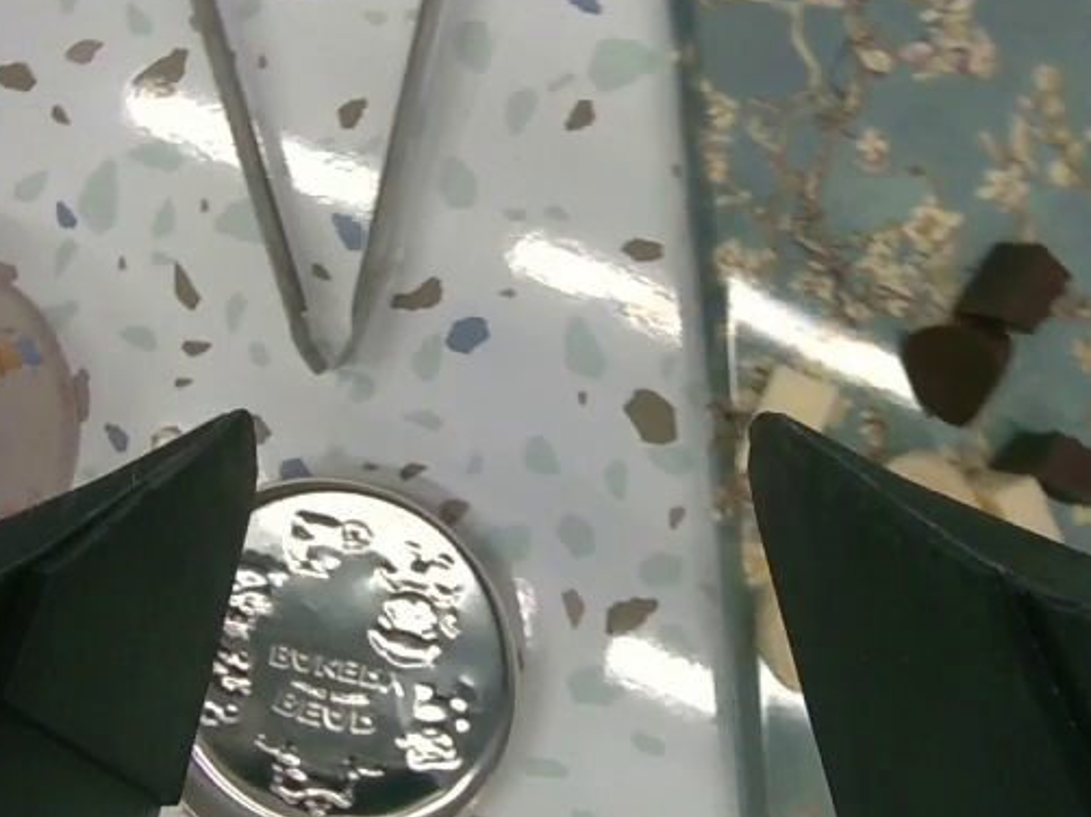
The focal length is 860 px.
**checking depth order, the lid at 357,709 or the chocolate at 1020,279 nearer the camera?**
chocolate

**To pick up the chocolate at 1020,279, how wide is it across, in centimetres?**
2.5

